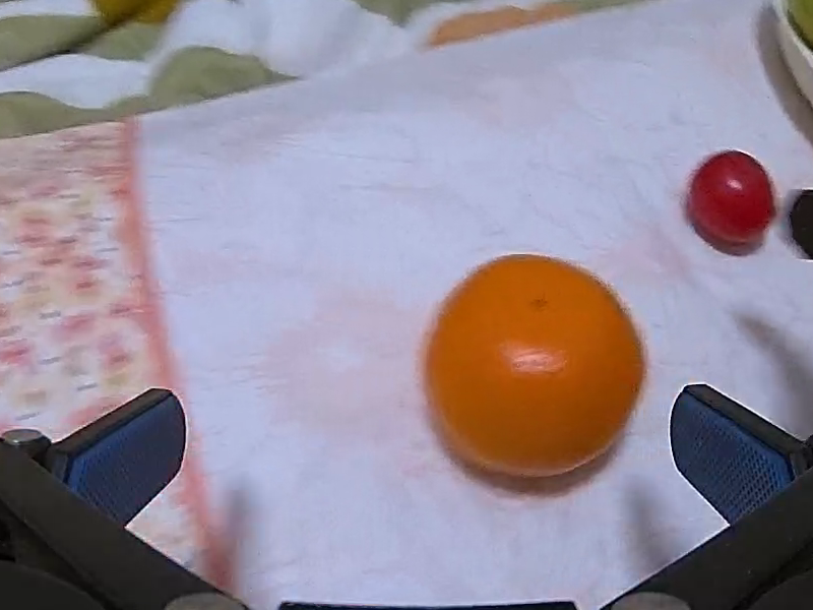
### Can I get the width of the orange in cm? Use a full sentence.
The physical width of the orange comes out to 5.7 cm.

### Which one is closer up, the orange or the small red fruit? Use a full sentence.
Between the orange and the small red fruit, the one more in the foreground is the orange.

